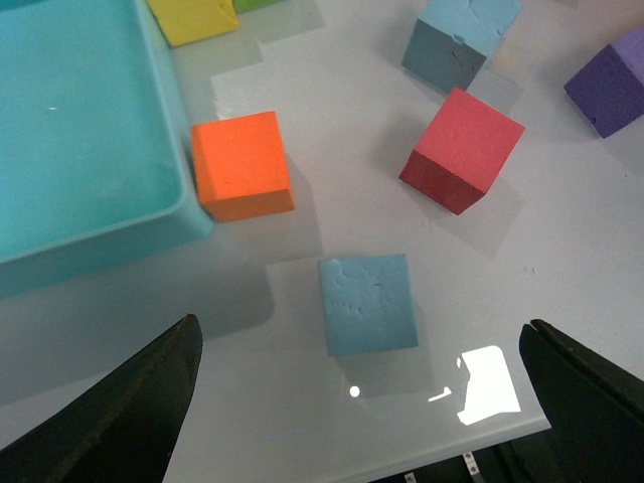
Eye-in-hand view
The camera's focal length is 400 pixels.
Measured from the camera, pixel (256, 467) is 286 mm away.
Pixel (260, 322) lies at a distance from pixel (228, 201) of about 96 mm.
By my estimate, pixel (387, 385) is 296 mm from the camera.
